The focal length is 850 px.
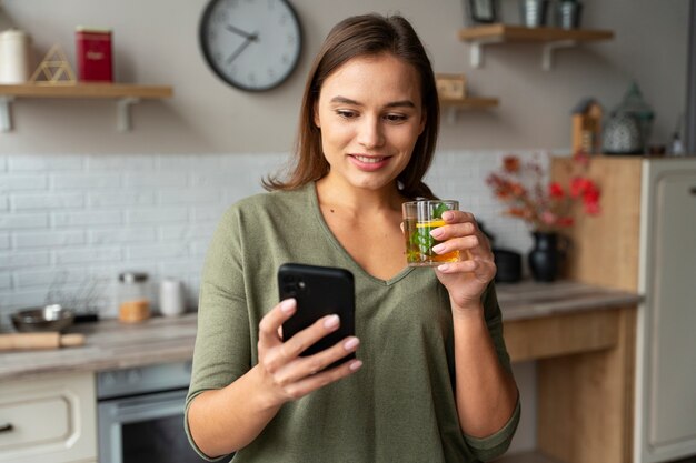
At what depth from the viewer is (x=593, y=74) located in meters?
4.50

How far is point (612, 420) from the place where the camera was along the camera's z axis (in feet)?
13.1

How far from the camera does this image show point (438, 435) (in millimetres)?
1431

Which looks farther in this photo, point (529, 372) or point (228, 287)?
point (529, 372)

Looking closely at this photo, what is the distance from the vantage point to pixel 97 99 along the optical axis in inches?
128

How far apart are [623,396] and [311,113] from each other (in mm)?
2885

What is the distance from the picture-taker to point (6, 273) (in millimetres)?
3168

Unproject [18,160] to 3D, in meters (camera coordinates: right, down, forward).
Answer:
(-1.21, -0.26, 3.14)

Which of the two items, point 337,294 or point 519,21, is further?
point 519,21

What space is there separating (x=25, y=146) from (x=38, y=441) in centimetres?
109

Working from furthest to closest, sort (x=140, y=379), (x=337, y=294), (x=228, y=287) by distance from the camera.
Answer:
(x=140, y=379) > (x=228, y=287) > (x=337, y=294)

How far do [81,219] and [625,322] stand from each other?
2402 mm

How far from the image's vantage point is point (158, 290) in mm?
3449

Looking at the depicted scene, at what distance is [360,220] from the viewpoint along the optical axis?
152 centimetres

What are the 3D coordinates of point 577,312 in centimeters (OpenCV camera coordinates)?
(100, 35, 371)

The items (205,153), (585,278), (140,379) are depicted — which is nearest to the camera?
(140,379)

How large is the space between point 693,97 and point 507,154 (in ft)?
4.18

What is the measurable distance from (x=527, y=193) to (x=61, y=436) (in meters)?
2.51

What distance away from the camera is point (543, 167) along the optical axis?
4.38 metres

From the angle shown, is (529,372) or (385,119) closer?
(385,119)

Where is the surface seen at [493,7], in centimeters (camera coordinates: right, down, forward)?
(69, -107, 406)

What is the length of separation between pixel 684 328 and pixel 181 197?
7.86 feet

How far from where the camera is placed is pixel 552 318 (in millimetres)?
3656
